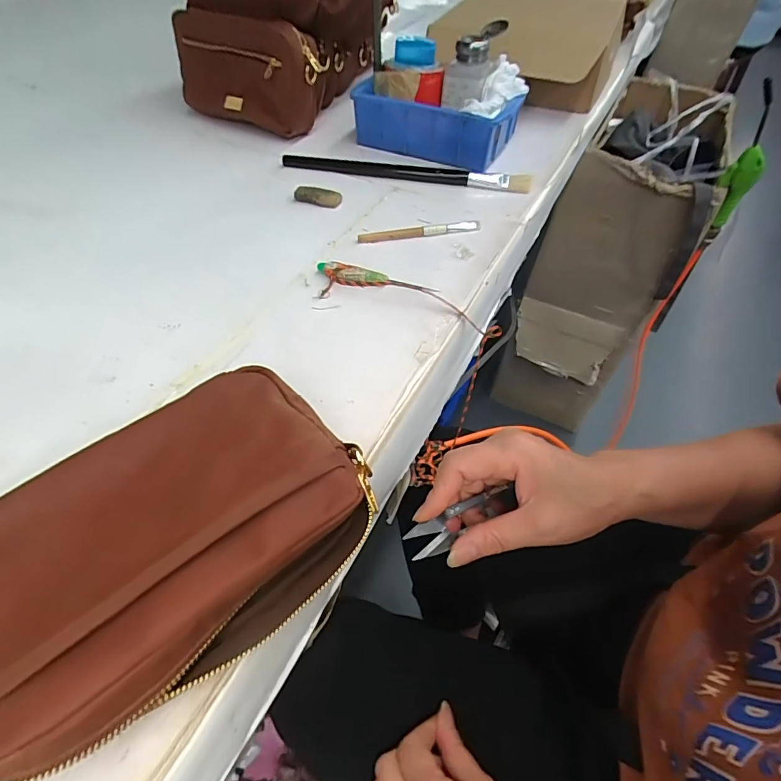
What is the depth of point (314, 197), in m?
0.499
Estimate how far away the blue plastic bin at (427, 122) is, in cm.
57.0
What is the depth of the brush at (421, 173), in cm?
53.7
